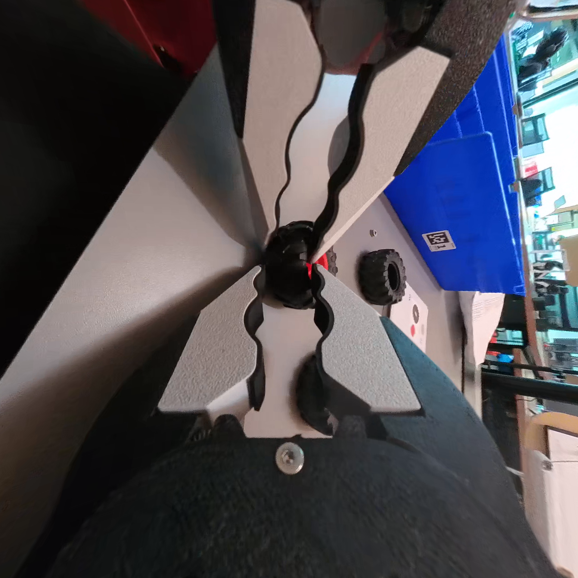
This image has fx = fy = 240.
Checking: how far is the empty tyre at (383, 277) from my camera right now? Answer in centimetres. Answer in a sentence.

From the lens, the empty tyre at (383, 277) is about 22.0 centimetres away.

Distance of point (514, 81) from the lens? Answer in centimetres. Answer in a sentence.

From the lens, point (514, 81) is about 259.8 centimetres away.

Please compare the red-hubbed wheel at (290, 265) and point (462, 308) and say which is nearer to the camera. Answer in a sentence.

Checking the red-hubbed wheel at (290, 265) against point (462, 308), the one with less depth is the red-hubbed wheel at (290, 265).

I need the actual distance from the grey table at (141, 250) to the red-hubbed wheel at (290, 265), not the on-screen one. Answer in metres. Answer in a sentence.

Measured point to point, the grey table at (141, 250) and the red-hubbed wheel at (290, 265) are 0.072 metres apart.

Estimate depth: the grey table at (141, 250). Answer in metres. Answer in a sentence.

The camera sees the grey table at (141, 250) at a depth of 0.110 metres.

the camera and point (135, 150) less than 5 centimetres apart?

No

